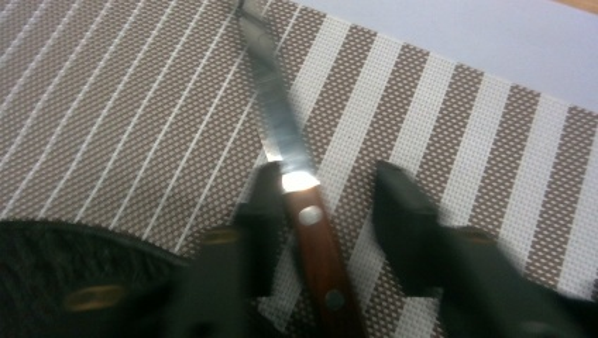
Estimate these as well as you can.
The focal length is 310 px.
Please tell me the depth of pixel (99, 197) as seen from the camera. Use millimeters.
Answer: 112
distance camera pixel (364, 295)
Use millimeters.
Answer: 103
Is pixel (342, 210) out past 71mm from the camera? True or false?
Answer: true
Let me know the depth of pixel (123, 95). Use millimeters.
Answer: 121
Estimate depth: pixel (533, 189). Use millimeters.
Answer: 110
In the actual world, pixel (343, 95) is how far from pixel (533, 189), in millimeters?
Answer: 77
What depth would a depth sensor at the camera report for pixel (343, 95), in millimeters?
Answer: 119
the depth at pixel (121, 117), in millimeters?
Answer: 118
